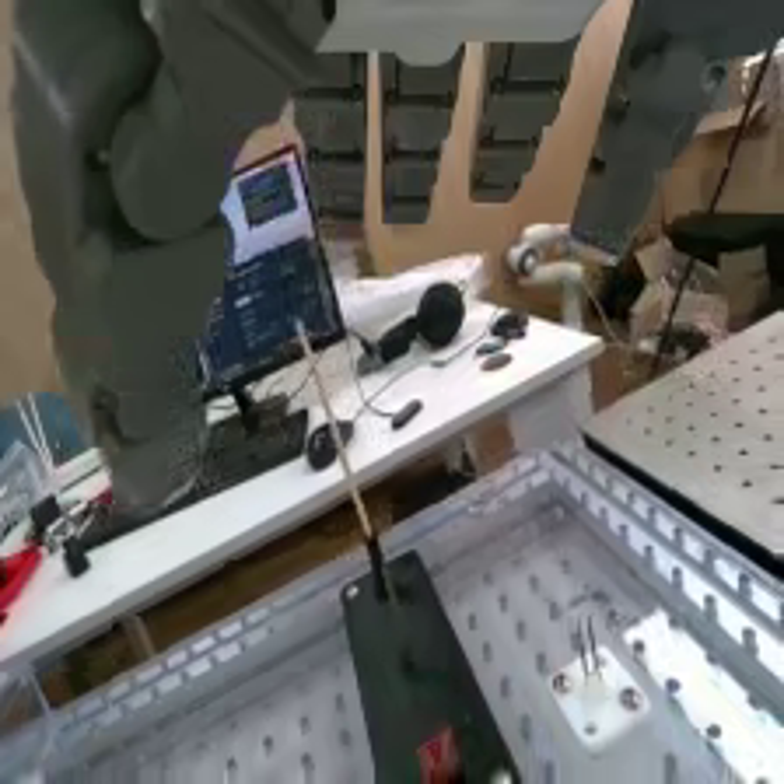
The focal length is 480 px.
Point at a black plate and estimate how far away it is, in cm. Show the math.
Location: (418, 673)
Edge pixels: (357, 688), (470, 665)
Size in pixels = sqrt((470 - 357)^2 + (688 - 665)^2) = 115 px
Physical size ≈ 7.3 cm
Distance = focal length * physical size / size in pixels = 480 * 7.3 / 115 = 30.5 cm
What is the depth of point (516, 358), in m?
0.86
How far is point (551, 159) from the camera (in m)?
2.77
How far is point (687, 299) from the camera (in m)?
2.03
